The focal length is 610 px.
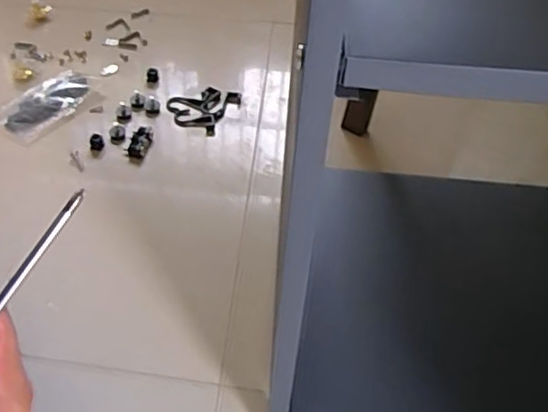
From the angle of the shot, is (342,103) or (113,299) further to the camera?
(342,103)

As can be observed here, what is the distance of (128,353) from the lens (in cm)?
56.7

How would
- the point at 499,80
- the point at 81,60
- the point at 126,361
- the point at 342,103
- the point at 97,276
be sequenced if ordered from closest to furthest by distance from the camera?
the point at 499,80, the point at 126,361, the point at 97,276, the point at 342,103, the point at 81,60

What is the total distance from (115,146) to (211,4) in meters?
0.37

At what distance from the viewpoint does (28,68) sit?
0.82 m

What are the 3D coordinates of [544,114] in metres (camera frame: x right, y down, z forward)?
(0.343, -0.122, 0.813)

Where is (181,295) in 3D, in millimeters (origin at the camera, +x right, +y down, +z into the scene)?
(-94, 86, 617)

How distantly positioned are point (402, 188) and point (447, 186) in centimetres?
4.7

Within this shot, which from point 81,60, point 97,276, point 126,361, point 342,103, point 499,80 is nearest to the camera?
point 499,80

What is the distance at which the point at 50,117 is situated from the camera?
758mm

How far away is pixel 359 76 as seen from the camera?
0.26 meters

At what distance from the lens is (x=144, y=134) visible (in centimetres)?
73.9

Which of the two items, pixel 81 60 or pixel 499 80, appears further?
pixel 81 60

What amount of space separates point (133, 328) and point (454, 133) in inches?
19.13

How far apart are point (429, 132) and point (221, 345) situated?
0.42 meters

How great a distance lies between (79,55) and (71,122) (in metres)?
0.15

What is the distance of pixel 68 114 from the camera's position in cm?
76.5

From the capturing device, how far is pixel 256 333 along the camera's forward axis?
0.59 metres

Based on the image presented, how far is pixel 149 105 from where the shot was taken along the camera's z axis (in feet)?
2.56

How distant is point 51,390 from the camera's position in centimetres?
53.9

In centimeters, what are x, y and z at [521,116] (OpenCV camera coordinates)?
(31.5, -12.0, 81.3)

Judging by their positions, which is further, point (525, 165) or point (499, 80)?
point (525, 165)

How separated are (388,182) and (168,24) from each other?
1.522 ft
